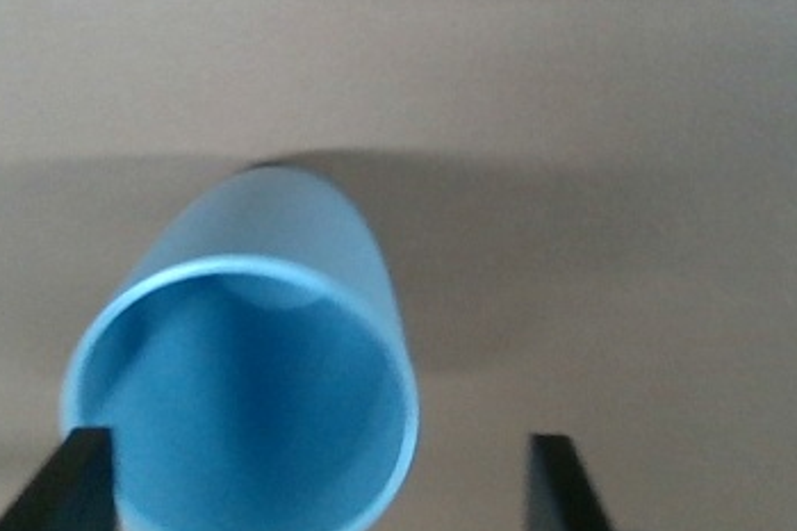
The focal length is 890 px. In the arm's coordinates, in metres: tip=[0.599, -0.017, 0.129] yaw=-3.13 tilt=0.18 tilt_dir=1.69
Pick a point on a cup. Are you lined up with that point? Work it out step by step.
Cup: pixel (244, 372)
Where the gripper would land: (336, 245)
Error right in the picture ≈ -0.028 m
Error up in the picture ≈ -0.028 m
Picture right, in the arm's axes = (cos(yaw), sin(yaw)) = (cos(-3.13), sin(-3.13)) = (-1.000, -0.012)
Picture up, in the arm's axes = (-sin(yaw), cos(yaw)) = (0.012, -1.000)
Move = error right × picture right + error up × picture up = -0.028 × (-1.000, -0.012) + (-0.028) × (0.012, -1.000) = (0.028, 0.028) m
Target = tip + move = (0.599, -0.017) + (0.028, 0.028) = (0.627, 0.011) m
Length of the move = √(0.028² + 0.028²) = 0.040 m
Lined up (within 0.02 m)? 0.040 ≥ 0.02, so no
